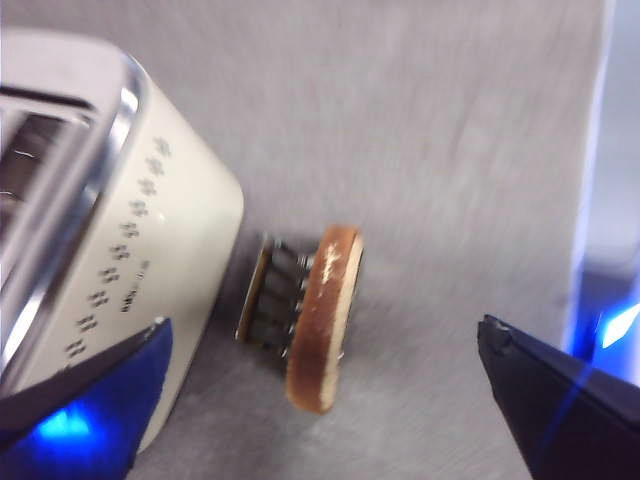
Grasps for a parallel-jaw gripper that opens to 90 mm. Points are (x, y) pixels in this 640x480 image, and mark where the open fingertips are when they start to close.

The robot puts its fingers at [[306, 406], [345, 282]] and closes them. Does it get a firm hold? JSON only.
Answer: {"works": false, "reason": "finger_hits_object"}

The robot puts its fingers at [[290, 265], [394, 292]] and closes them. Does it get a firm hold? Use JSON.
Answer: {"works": true}

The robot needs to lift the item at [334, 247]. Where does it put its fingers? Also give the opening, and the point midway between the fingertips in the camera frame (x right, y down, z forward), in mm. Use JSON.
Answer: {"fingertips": [[301, 274], [379, 283]], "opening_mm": 46, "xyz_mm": [7, 22, 262]}

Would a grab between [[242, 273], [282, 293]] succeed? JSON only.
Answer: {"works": true}

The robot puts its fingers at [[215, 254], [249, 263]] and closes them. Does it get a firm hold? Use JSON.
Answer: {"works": false, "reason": "misses"}

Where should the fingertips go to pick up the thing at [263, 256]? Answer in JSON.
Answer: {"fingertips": [[242, 286], [278, 296]]}

